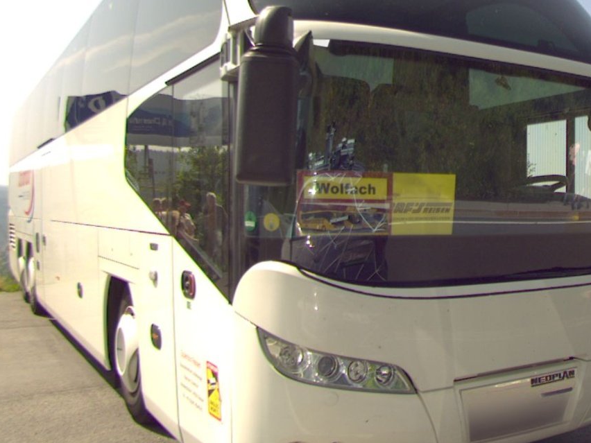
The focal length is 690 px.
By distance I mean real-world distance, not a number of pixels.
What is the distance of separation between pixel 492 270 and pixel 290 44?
1.39 meters

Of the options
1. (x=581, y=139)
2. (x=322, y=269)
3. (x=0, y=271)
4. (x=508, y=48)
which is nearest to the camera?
(x=322, y=269)

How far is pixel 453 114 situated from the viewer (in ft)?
16.0

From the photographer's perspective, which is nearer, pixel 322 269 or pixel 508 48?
pixel 322 269

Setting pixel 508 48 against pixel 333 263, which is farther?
pixel 508 48

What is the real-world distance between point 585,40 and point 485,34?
58cm

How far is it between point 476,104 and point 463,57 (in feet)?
7.51

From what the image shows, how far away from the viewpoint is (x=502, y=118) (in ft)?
16.3

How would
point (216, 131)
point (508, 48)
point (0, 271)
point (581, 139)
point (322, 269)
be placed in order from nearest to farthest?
point (322, 269), point (508, 48), point (216, 131), point (581, 139), point (0, 271)

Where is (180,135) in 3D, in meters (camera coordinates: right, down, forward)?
(-0.67, -0.50, 4.39)

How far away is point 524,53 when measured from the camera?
3.17 meters

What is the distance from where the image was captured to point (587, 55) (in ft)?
10.9

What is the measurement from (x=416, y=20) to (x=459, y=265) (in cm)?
107

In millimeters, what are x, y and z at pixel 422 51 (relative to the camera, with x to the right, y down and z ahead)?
(543, -696, 2873)

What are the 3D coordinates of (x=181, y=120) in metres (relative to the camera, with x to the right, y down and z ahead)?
(-0.71, -0.63, 4.62)

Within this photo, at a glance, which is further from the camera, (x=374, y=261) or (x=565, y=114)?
(x=565, y=114)

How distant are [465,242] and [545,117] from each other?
2102 millimetres

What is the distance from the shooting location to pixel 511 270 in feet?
10.3

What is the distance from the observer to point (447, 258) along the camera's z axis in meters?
3.01

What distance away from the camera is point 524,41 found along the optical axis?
10.3 feet

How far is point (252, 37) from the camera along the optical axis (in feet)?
9.33

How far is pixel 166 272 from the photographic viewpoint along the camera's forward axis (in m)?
4.16

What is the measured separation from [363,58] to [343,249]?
777mm
